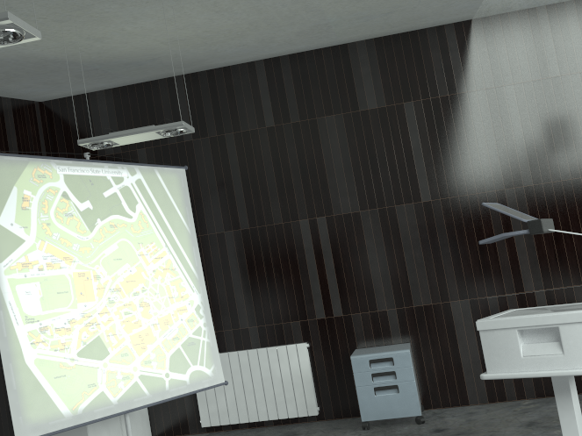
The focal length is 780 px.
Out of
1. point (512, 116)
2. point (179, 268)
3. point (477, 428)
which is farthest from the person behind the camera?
point (512, 116)

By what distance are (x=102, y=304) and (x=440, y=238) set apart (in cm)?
293

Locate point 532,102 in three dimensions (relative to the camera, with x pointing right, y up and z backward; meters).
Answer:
(2.03, 0.98, -6.65)

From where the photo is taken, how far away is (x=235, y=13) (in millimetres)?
4883

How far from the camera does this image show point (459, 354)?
6.59m

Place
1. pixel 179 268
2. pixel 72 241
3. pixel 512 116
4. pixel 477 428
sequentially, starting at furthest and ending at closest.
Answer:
pixel 512 116 → pixel 179 268 → pixel 477 428 → pixel 72 241

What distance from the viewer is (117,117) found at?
723 cm

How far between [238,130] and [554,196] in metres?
2.78

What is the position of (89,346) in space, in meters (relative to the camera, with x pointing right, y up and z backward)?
(-1.35, -0.86, -5.17)

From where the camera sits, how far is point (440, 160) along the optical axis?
22.1 feet

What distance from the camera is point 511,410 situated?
20.1ft

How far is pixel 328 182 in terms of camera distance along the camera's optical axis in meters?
6.86

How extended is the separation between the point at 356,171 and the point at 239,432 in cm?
250

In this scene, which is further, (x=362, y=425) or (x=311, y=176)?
(x=311, y=176)

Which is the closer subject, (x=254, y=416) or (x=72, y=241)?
(x=72, y=241)

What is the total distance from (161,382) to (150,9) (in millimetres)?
2696

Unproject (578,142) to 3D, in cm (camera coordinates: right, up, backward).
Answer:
(238, 63, -656)

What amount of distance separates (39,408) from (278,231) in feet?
9.21

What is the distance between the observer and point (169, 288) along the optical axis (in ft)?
19.5

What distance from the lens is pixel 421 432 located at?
227 inches

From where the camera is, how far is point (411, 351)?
6.50 meters

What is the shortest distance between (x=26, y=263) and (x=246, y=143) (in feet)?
8.72
